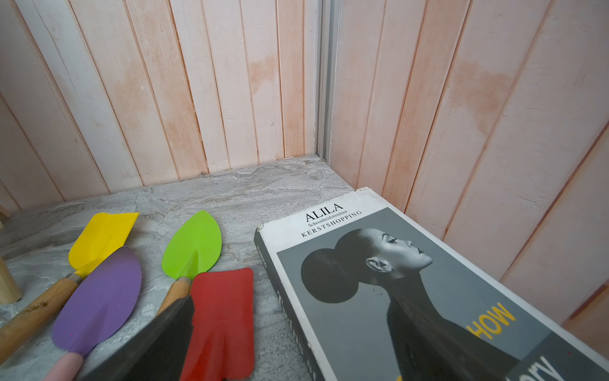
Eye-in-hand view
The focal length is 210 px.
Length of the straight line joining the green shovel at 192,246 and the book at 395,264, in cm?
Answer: 24.8cm
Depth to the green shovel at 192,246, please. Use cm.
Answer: 28.7cm
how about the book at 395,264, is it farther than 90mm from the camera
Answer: yes
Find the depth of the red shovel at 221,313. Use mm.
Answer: 208mm
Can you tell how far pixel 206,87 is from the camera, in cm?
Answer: 42.0cm
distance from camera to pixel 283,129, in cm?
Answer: 50.5cm
